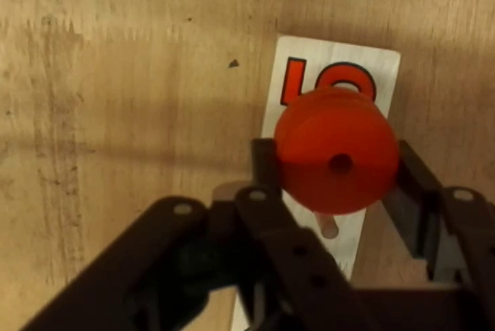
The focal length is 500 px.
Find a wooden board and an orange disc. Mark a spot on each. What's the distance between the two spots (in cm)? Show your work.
Wooden board: at (315, 64), depth: about 22.6 cm
Orange disc: at (333, 133), depth: about 14.7 cm
Difference in the image plane: about 2.7 cm
Depth difference = 22.6 - 14.7 = 7.9 cm
Total distance = sqrt(difference in the image plane^2 + depth difference^2) = sqrt(2.7^2 + 7.9^2) = 8.3 cm
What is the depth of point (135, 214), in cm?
24.7
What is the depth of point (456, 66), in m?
0.227
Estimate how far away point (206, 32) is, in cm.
22.3
